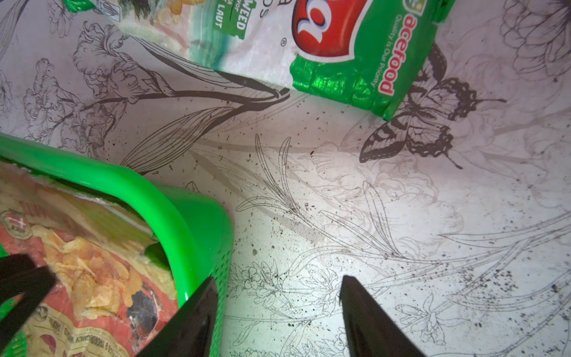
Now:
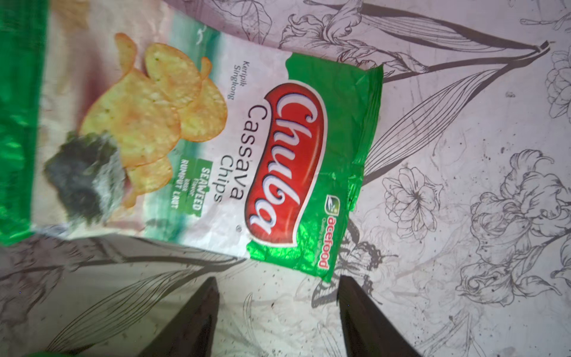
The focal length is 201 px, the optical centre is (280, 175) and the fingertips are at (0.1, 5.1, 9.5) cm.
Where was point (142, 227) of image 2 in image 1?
[186, 45]
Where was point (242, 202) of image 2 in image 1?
[291, 5]
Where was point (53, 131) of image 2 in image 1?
out of view
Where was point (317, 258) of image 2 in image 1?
[378, 78]
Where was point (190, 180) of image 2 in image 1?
out of view
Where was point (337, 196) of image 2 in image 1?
out of view
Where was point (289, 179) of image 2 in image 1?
out of view
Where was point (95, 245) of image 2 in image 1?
[150, 79]
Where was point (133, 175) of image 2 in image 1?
out of view
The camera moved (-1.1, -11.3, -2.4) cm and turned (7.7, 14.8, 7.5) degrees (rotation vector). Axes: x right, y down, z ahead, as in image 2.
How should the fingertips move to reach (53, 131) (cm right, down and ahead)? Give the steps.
Same point in image 1: out of view, so can't triangulate
Depth ≈ 13.3 cm
Right of the camera ≈ -15.1 cm
Down from the camera ≈ -2.7 cm
Offset = (right, down, depth) - fingertips = (-15.1, -2.7, 13.3) - (0.1, 5.1, 9.5) = (-15.2, -7.8, 3.8) cm
Would closing now pinch that exact spot? no
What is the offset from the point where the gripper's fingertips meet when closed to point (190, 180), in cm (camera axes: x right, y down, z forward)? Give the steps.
Same point in image 1: out of view, so can't triangulate
Depth ≈ 18.8 cm
Right of the camera = (x - centre x) × depth / focal length = (190 - 280) × 18.8 / 201 = -8.4 cm
Down from the camera = (y - centre y) × depth / focal length = (180 - 175) × 18.8 / 201 = 0.5 cm
Offset = (right, down, depth) - fingertips = (-8.4, 0.5, 18.8) - (0.1, 5.1, 9.5) = (-8.5, -4.6, 9.3) cm
Would closing now pinch that exact spot? no
